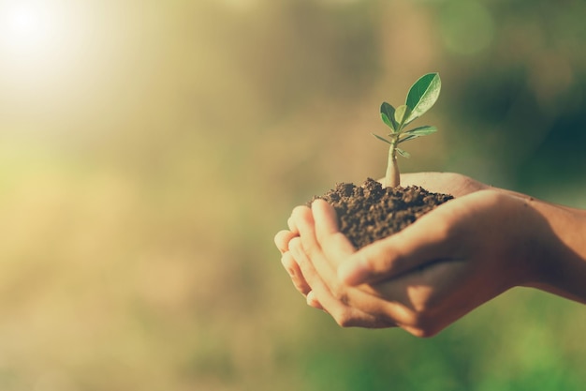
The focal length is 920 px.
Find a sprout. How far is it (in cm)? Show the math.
Position in the image: (404, 118)
Edge pixels: (383, 184), (430, 73)
Apparent size = √((430 − 383)² + (184 − 73)²) = 121 px
True size ≈ 8.0 cm
Depth = focal length × true size ÷ apparent size = 920 × 8.0 ÷ 121 = 60.8 cm
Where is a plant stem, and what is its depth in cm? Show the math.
Position in the image: (392, 167)
Edge pixels: (391, 187), (393, 138)
Apparent size = √((393 − 391)² + (187 − 138)²) = 49 px
True size ≈ 3.3 cm
Depth = focal length × true size ÷ apparent size = 920 × 3.3 ÷ 49 = 62.0 cm
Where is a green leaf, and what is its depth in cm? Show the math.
Position in the image: (423, 95)
Edge pixels: (406, 123), (436, 73)
Apparent size = √((436 − 406)² + (123 − 73)²) = 58 px
True size ≈ 3.9 cm
Depth = focal length × true size ÷ apparent size = 920 × 3.9 ÷ 58 = 61.9 cm
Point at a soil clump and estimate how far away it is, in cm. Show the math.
Position in the image: (377, 208)
Edge pixels: (308, 203), (452, 197)
Apparent size = √((452 − 308)² + (203 − 197)²) = 144 px
True size ≈ 9.0 cm
Depth = focal length × true size ÷ apparent size = 920 × 9.0 ÷ 144 = 57.5 cm
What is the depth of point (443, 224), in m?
0.516
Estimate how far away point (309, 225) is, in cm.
57.1
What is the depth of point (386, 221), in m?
0.557
